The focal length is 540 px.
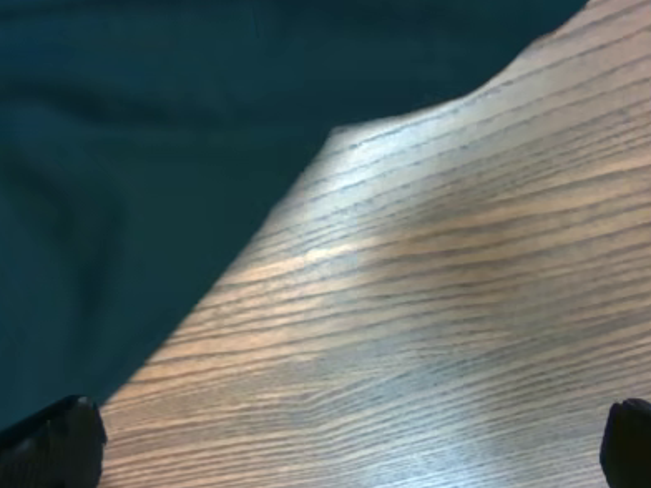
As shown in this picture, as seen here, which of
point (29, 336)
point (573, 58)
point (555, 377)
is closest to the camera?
point (573, 58)

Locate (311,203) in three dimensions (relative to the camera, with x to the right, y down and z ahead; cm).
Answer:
(-0.7, -2.1, 27.4)

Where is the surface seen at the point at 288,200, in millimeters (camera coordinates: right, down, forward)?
(-19, -23, 276)

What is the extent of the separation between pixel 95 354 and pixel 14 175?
0.358 feet

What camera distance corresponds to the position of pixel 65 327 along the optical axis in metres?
0.314

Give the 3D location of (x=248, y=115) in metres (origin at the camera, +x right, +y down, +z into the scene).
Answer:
(-0.039, -0.065, 0.272)

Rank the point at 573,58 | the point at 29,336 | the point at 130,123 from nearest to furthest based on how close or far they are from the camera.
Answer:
the point at 573,58, the point at 130,123, the point at 29,336

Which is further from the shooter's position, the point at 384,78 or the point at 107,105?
the point at 107,105

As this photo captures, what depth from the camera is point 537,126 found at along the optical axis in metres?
0.246

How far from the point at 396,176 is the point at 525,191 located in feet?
0.204

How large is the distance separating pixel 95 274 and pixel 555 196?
246 millimetres

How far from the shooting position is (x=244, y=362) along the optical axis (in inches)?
11.65

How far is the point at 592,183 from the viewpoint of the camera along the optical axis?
9.64 inches

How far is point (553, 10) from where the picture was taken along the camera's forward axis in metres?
0.236

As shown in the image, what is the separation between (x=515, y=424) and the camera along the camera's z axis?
0.271 meters

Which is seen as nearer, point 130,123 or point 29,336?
point 130,123

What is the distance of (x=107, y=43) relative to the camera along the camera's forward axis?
0.924 feet

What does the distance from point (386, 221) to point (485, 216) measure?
0.048 metres

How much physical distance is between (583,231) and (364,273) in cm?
10.8

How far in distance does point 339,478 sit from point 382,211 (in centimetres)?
14.8

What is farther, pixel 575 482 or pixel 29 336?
pixel 29 336

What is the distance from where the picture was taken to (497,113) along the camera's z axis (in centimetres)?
24.8

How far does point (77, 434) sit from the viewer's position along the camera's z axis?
0.090 meters
